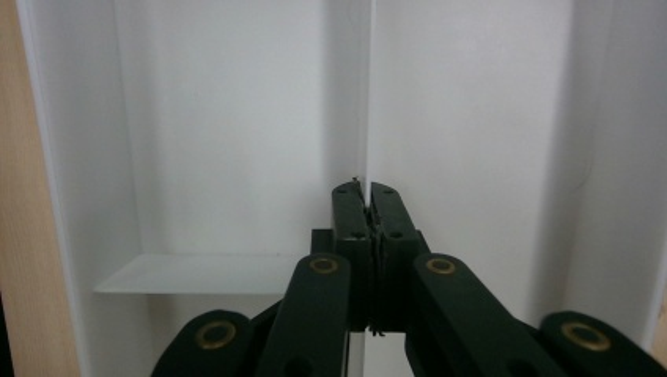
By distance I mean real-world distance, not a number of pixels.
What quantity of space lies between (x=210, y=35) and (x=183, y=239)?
10.7cm

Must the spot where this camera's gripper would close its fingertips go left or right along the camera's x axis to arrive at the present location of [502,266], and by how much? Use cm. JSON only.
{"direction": "right", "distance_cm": 8.5}

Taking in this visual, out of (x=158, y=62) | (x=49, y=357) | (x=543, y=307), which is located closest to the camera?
(x=158, y=62)

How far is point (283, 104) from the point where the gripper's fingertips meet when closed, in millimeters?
84

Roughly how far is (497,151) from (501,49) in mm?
51

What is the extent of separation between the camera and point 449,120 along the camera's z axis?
17.5 cm

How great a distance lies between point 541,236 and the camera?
0.604 feet

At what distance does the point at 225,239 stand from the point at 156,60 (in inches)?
3.84

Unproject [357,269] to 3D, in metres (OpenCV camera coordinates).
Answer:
(0.006, 0.020, 0.085)

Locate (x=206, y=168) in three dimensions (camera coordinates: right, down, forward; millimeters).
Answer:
(-66, -10, 178)

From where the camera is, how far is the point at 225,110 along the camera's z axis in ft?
0.567

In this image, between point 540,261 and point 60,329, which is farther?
point 60,329

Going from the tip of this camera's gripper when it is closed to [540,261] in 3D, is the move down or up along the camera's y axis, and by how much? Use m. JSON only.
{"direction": "down", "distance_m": 0.034}

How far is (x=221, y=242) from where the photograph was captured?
18.5 centimetres

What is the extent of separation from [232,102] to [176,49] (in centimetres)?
3.7

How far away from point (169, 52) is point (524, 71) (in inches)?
7.01

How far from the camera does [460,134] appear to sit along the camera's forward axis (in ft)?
0.578

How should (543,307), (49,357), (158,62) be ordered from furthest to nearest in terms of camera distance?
(49,357)
(543,307)
(158,62)

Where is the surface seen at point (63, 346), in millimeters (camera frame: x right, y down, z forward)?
(-207, 122, 262)

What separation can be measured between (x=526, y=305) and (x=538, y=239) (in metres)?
0.039

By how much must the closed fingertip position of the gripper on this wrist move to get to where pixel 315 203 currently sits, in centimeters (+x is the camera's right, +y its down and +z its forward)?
(-1.8, 0.1, 6.7)

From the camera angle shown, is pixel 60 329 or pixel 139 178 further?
pixel 60 329

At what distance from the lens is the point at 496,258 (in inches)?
7.36

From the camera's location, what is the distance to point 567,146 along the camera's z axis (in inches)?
6.94

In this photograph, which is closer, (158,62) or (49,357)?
(158,62)

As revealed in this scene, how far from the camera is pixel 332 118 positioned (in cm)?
17.2

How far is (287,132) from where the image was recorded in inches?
6.85
